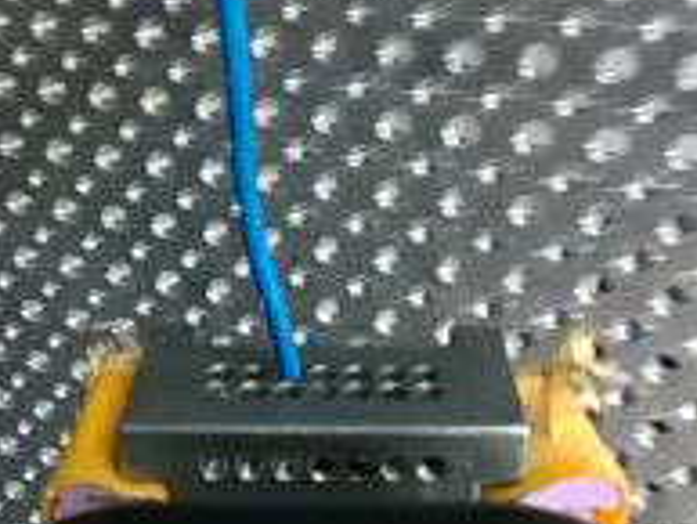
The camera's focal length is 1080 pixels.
closer: the dark grey connector at 315,417 or pixel 279,56 = the dark grey connector at 315,417
pixel 171,258 camera range = 36 cm
Euclidean distance pixel 279,56 to the dark grey connector at 315,417 = 22 cm
